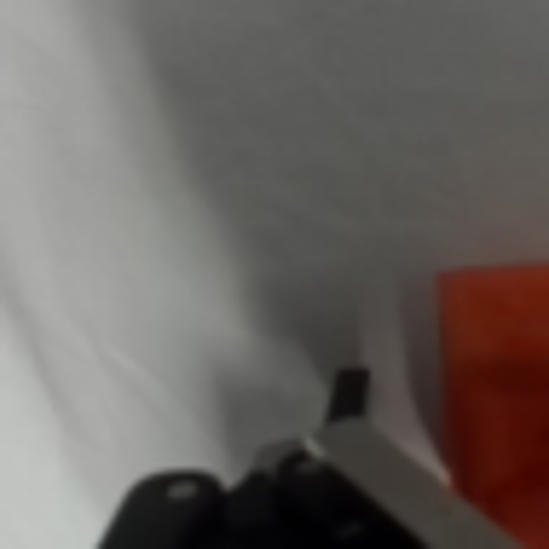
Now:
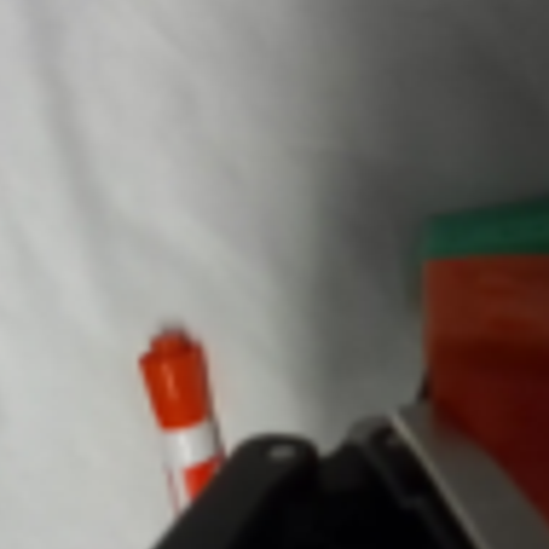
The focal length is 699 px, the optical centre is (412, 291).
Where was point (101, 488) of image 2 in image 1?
out of view
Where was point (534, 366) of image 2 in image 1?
moved
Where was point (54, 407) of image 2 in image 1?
out of view
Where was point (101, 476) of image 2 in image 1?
out of view
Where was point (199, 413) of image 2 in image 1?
out of view
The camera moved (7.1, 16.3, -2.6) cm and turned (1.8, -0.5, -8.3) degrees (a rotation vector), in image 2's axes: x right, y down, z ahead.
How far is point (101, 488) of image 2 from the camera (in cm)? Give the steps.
Match in image 1: out of view, so can't triangulate
Depth by eye ~ 24.3 cm
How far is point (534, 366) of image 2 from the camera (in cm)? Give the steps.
Match in image 1: it moved, so can't triangulate
Depth by eye ~ 11.4 cm
